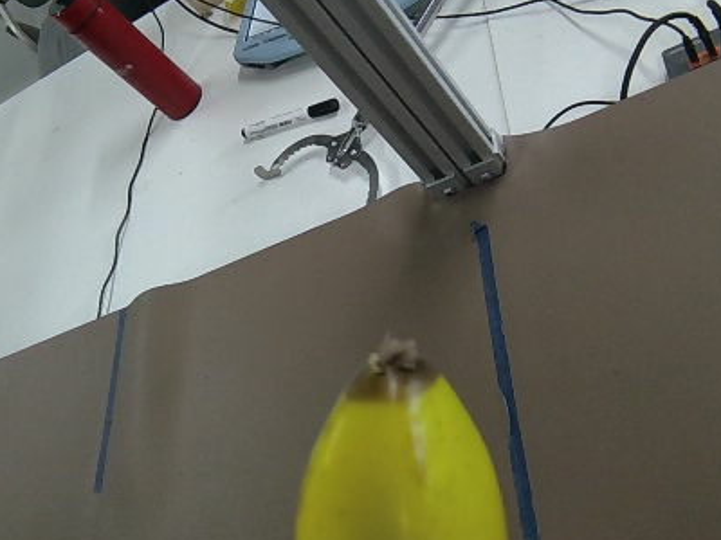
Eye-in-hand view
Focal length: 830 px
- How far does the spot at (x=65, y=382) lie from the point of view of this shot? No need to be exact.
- Close to 34 in.
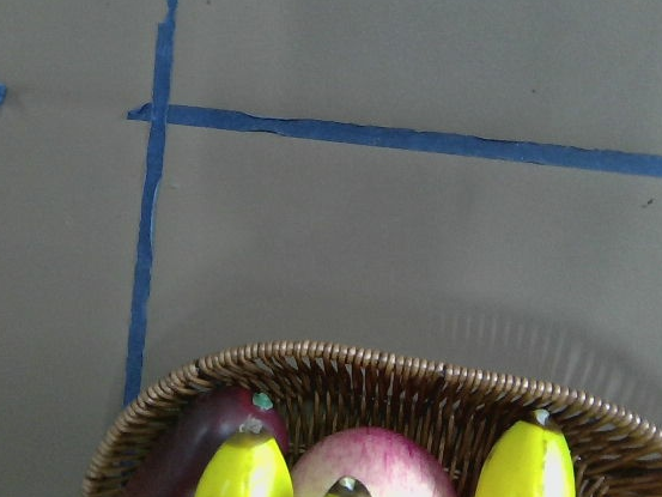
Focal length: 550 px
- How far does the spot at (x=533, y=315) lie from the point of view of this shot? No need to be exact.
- Close to 11 in.
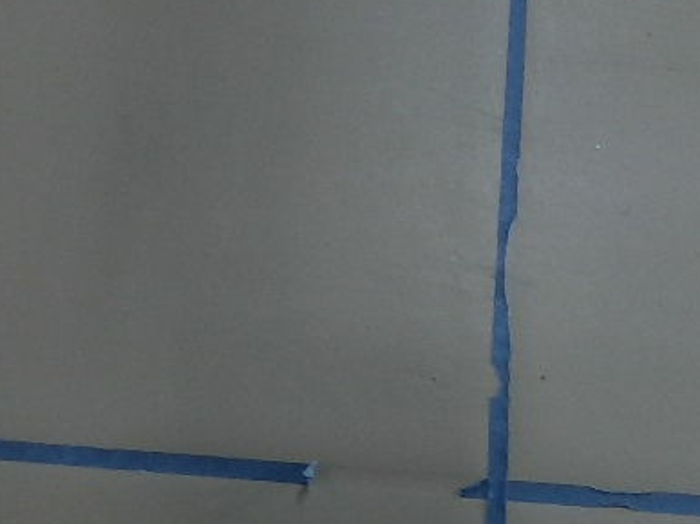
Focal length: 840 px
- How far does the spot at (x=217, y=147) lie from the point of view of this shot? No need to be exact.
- Close to 18 in.
